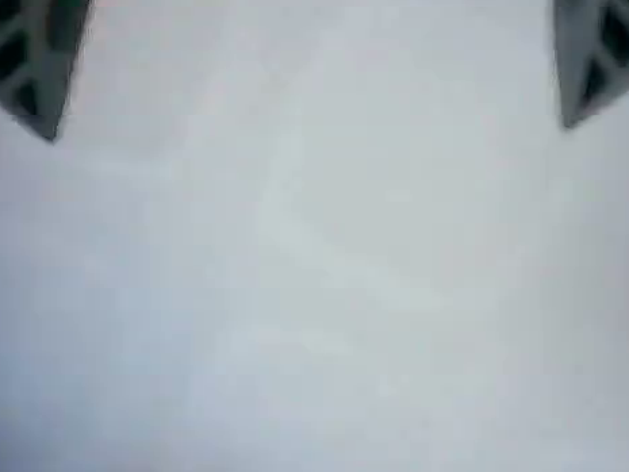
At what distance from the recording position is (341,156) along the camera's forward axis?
0.877 feet

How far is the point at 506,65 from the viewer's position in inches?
10.97

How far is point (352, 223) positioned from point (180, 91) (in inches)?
3.79

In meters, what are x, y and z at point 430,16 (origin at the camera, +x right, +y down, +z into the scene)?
(0.054, -0.102, 0.284)

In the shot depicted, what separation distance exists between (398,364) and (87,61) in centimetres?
18.8

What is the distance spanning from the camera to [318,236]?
258 millimetres

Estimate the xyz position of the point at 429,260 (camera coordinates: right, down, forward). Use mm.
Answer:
(48, 10, 255)

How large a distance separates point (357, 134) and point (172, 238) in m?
0.09

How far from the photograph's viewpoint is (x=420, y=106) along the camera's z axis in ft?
0.90

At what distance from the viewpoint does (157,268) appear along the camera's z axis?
9.99 inches

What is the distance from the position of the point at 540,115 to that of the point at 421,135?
2.18 inches

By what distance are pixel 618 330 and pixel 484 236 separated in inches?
2.63

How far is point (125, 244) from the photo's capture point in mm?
256

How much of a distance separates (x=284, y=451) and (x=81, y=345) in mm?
90

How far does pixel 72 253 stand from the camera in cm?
25.5

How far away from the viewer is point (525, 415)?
238 mm

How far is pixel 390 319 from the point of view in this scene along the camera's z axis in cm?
24.8

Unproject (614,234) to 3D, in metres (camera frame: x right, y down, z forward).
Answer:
(0.129, -0.001, 0.259)
